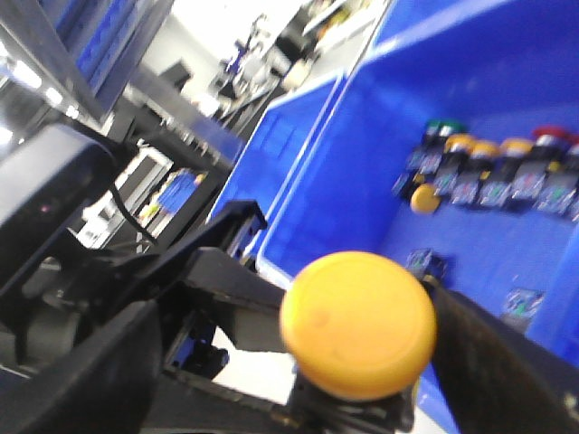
To place the orange-yellow domed button at (358,320) at the deep blue crate at (266,169), the robot would have to move it horizontally to the left in the image.
The yellow button at (425,202), as compared with the deep blue crate at (266,169), is found further to the right in the image.
The vertical direction in the picture that takes the blue box at (493,67) to the deep blue crate at (266,169) is down.
Toward the blue box at (493,67), the orange-yellow domed button at (358,320) needs a camera-frame move of 20.2 centimeters to the right, 17.4 centimeters up and 37.1 centimeters forward.
the deep blue crate at (266,169) is the destination; in depth from the camera, the yellow button at (425,202) goes farther
